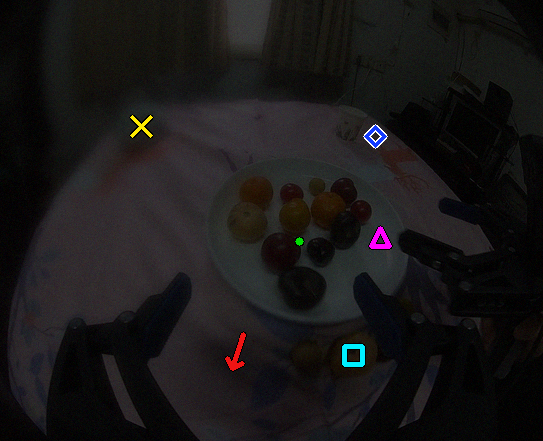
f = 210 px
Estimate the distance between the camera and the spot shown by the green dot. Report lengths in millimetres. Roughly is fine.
252 mm or so.

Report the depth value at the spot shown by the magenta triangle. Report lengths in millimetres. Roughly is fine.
About 259 mm from the camera.

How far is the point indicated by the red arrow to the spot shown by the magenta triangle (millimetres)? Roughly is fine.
Around 240 mm, point to point.

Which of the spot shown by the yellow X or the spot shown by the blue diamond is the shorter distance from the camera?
Looks like the spot shown by the yellow X.

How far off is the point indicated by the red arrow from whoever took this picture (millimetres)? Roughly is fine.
148 mm from the camera.

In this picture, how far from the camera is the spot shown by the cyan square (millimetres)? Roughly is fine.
139 mm, roughly.

